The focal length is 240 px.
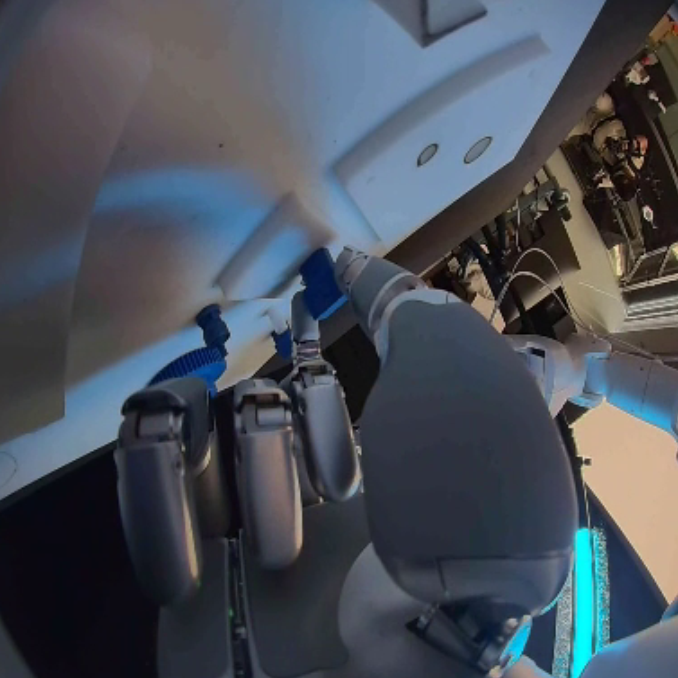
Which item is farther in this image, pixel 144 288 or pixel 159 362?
pixel 159 362

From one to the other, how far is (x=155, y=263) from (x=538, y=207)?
157.3cm

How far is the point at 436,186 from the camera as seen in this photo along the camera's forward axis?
0.137 m

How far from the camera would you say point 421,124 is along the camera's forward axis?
79 mm

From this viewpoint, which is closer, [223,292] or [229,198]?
[229,198]

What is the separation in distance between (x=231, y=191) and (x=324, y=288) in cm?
7.2

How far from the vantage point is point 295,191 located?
8.9 centimetres

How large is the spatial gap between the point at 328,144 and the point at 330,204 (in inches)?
1.25

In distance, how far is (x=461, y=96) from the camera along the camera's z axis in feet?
0.233

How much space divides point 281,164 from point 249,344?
160 mm

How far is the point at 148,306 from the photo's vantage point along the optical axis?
82mm

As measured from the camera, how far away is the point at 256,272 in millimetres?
106

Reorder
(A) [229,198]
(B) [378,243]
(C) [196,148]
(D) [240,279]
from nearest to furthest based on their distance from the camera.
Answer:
(C) [196,148] < (A) [229,198] < (D) [240,279] < (B) [378,243]

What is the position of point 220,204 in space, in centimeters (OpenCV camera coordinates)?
(-3.9, -3.5, 7.1)

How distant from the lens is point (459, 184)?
15.8cm

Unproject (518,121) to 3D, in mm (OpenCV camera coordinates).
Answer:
(112, -115, 106)

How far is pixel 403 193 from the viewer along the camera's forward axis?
12.3 centimetres

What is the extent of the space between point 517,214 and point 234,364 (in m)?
1.381

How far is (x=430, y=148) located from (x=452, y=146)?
0.018 m

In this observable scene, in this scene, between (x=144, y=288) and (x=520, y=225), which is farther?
(x=520, y=225)

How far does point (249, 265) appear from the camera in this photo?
0.326 feet

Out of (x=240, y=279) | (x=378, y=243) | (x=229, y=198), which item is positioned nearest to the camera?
(x=229, y=198)

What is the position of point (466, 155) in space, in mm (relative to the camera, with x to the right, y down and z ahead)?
(74, -90, 118)
